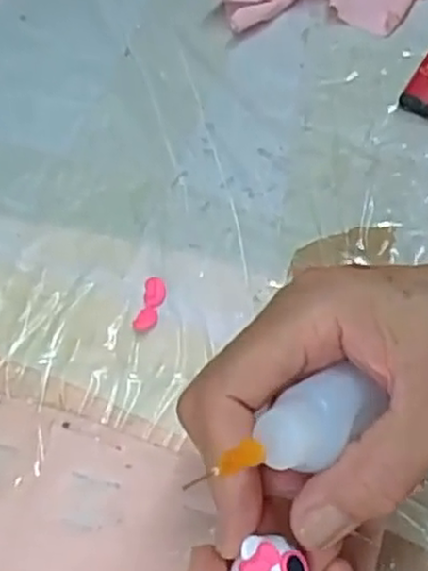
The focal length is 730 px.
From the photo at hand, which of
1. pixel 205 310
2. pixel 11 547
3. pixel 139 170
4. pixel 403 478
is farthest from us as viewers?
pixel 139 170

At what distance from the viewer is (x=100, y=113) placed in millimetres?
369

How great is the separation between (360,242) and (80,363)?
132 millimetres

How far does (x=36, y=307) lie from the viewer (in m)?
0.317

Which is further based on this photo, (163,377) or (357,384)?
(163,377)

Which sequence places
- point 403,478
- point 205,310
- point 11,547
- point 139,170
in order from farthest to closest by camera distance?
point 139,170
point 205,310
point 11,547
point 403,478

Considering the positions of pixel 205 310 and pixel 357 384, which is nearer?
pixel 357 384

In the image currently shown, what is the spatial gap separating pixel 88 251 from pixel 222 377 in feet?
0.473

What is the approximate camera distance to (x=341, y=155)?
342mm

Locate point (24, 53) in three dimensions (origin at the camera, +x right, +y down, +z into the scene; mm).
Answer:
(-99, -122, 390)

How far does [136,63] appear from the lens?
0.389 metres

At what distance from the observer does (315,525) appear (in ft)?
0.649

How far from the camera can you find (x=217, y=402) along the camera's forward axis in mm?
201

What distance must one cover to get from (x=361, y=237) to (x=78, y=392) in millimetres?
138

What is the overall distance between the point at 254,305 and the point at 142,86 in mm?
143

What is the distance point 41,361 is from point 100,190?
8.9 centimetres

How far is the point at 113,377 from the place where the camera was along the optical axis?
0.298 m

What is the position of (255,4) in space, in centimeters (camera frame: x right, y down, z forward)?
(2.2, -14.7, 38.2)

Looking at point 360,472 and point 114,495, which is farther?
point 114,495

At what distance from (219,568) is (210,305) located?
0.129 metres

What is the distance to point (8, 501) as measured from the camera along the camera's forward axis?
0.916ft

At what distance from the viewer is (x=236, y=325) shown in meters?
0.304

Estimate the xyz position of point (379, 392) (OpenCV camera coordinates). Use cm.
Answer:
(4.8, 3.1, 20.9)
